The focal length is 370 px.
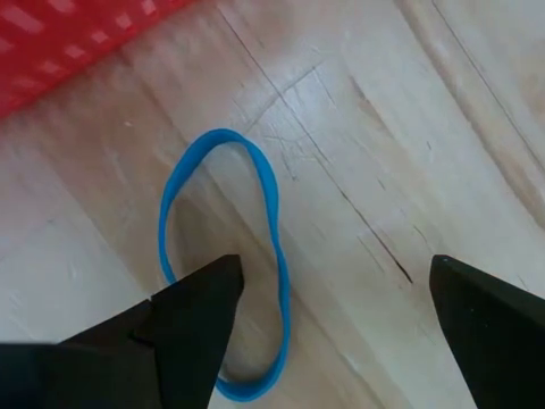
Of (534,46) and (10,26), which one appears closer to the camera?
(10,26)

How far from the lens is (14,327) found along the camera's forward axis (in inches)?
4.29

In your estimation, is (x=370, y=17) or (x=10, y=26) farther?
(x=370, y=17)

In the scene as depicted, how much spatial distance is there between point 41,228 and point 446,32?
134 mm

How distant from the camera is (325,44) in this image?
11.1 centimetres

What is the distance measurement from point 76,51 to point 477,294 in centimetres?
11.0

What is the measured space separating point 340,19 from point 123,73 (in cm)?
6.6

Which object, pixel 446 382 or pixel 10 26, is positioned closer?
pixel 10 26

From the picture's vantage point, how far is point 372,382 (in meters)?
0.114

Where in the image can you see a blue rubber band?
(276,245)

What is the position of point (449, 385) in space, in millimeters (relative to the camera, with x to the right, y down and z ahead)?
(57, 59, 115)

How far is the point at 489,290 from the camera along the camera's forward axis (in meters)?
0.076

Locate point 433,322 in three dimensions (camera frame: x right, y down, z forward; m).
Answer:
(0.052, 0.038, 0.115)

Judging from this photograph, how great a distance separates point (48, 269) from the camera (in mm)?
109

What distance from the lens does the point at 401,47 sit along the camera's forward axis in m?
0.112

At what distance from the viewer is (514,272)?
11.5 cm

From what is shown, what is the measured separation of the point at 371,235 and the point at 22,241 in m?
0.101

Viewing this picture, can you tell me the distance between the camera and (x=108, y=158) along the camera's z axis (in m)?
0.109
